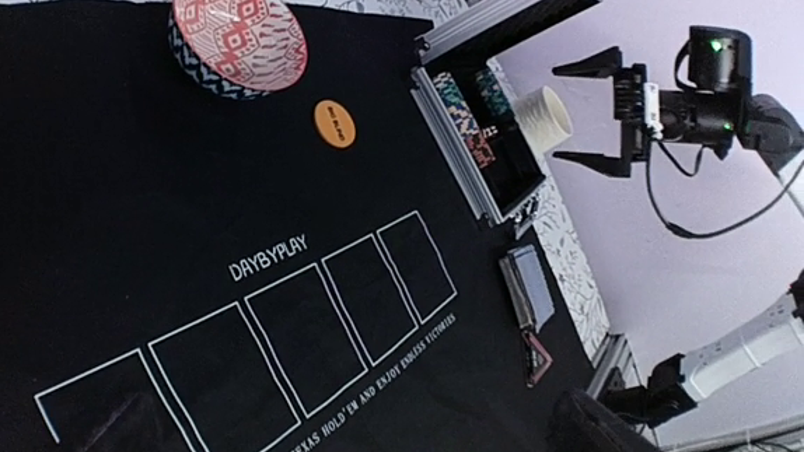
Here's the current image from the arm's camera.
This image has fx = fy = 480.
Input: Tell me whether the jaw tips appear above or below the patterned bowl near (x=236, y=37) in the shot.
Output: below
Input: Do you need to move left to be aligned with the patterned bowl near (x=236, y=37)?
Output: yes
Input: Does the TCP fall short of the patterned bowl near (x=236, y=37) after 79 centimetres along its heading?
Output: no
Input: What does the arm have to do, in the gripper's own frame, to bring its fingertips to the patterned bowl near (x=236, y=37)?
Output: 10.0 centimetres to the left, 3.2 centimetres up, 33.7 centimetres forward
